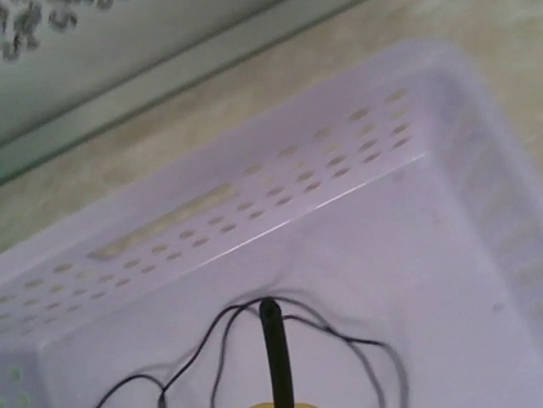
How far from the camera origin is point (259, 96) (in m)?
0.277

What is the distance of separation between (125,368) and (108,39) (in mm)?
184

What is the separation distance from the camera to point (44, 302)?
229mm

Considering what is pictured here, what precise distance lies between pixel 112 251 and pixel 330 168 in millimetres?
100

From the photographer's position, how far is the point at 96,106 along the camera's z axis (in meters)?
0.327

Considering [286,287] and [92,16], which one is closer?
[286,287]

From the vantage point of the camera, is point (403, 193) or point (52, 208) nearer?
point (403, 193)

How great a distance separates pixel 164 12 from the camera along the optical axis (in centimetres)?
29.3

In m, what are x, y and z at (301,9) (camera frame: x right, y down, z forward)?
(0.017, -0.113, 0.304)

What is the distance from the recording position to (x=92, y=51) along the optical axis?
0.987 ft

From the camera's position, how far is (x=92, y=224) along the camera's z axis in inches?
7.65

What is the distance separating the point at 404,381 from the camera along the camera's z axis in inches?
8.84

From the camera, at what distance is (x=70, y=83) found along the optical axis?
31.9 centimetres

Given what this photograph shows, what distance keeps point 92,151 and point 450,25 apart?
8.17 inches

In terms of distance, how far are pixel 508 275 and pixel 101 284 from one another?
18.6 centimetres

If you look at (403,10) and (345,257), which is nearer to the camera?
(345,257)

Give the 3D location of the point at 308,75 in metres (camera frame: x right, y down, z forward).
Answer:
(0.020, -0.067, 0.271)
